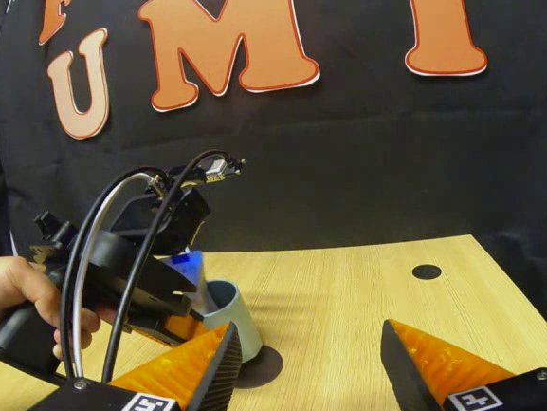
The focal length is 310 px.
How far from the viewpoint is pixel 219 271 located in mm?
664

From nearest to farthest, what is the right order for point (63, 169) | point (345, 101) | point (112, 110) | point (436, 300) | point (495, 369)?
point (495, 369), point (436, 300), point (345, 101), point (112, 110), point (63, 169)

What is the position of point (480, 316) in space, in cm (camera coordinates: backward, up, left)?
(-33.9, -18.8, -29.5)

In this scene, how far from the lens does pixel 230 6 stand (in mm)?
467

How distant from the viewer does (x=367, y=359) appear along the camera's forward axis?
1.108 feet

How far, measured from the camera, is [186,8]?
1.612 feet

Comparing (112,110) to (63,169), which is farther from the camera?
(63,169)

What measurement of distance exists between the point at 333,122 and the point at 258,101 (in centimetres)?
15.0

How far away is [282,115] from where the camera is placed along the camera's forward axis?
1.800ft

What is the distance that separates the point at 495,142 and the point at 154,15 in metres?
0.77

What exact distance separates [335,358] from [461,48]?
1.946ft

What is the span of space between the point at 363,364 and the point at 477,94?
1.733 ft

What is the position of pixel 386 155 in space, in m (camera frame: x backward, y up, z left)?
(-0.529, 0.106, -0.209)

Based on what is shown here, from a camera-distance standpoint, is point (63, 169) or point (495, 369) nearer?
point (495, 369)

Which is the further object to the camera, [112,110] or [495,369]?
[112,110]

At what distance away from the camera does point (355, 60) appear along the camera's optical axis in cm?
45.8

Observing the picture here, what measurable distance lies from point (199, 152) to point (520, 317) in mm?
689

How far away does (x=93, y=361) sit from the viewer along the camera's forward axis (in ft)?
1.29

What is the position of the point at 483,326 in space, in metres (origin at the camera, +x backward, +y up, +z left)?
(-0.318, -0.197, -0.286)

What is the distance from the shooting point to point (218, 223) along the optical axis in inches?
28.08

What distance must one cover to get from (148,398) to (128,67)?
2.432ft

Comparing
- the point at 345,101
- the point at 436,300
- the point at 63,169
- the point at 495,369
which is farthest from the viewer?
the point at 63,169

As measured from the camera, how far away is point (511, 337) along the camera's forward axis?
0.905 ft
